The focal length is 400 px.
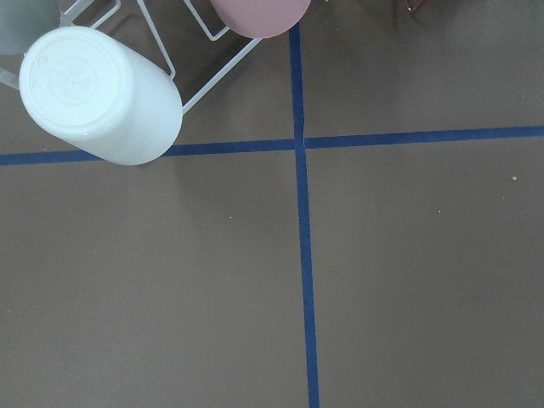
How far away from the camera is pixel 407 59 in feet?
1.171

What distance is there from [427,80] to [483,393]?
0.974 feet

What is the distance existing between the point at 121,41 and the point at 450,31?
0.294 m

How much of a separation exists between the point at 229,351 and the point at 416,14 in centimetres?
35.1

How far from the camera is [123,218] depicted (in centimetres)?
35.7

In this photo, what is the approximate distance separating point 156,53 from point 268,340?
0.913 feet

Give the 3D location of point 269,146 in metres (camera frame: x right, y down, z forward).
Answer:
(-0.003, -0.054, 0.358)

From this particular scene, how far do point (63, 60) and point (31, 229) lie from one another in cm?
21.8

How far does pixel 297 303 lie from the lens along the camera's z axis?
36.4cm

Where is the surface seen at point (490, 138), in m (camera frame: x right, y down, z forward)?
(0.200, -0.062, 0.362)

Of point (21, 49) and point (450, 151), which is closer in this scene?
point (21, 49)

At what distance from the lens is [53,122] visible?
0.195 metres

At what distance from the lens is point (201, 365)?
1.195ft

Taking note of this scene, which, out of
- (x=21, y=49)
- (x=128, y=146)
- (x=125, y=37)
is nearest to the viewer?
(x=128, y=146)

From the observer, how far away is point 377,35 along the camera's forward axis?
355 millimetres

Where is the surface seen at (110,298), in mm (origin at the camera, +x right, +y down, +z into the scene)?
(-147, 84, 360)

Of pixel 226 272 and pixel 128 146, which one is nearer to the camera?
pixel 128 146

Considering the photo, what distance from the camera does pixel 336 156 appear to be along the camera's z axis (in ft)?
1.179

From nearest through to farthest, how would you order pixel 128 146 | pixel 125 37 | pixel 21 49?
pixel 128 146, pixel 21 49, pixel 125 37

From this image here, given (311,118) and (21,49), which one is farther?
(311,118)

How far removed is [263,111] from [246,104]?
0.017m

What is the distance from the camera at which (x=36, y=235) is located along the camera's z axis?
355mm

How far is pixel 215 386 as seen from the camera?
36.5 cm
